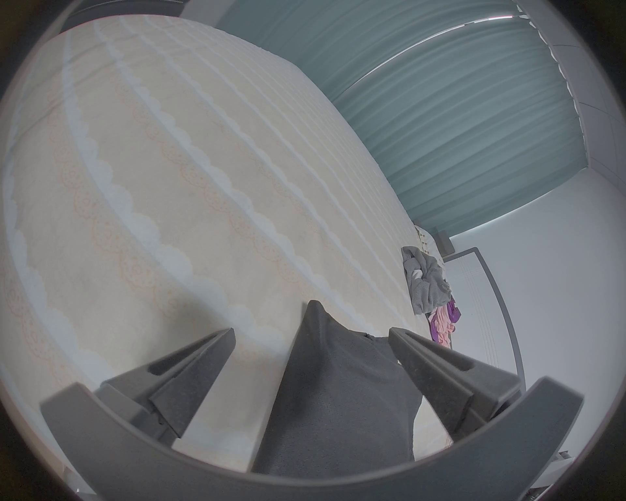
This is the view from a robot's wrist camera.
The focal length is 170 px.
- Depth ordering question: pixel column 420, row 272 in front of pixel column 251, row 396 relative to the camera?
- no
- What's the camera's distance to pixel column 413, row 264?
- 0.465 meters
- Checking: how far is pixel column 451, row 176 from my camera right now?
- 1.129 meters
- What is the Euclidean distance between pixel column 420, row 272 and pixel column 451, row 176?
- 1.318 meters
